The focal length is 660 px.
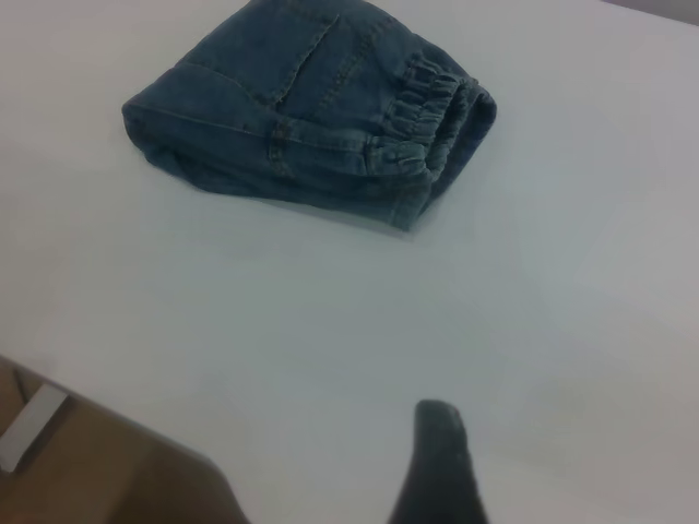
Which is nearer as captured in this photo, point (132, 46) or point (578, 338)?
point (578, 338)

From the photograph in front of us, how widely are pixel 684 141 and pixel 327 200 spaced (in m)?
0.320

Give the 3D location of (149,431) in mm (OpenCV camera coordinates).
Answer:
(-128, 108, 439)

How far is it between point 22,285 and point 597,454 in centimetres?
42.0

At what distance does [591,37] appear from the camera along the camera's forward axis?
66.3 centimetres

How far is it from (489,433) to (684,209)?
10.16 inches

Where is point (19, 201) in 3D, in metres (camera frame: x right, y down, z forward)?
(-0.258, -0.053, 0.533)

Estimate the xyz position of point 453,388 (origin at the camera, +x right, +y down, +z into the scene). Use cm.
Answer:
(7.6, 8.4, 46.2)

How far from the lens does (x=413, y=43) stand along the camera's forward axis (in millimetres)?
547

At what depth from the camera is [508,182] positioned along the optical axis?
562 millimetres

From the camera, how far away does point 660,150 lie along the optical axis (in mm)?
578

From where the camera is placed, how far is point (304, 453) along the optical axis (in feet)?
1.417

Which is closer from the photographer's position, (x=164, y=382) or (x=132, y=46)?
(x=164, y=382)

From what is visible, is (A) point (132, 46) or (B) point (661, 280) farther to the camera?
(A) point (132, 46)

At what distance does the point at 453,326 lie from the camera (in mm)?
488

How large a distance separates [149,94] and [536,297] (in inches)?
13.47

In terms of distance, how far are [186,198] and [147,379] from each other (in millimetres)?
160

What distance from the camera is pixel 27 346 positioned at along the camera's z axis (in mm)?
472

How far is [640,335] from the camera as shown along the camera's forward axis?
1.577 ft

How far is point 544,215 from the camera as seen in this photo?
1.777ft

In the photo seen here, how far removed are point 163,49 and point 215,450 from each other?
15.76 inches
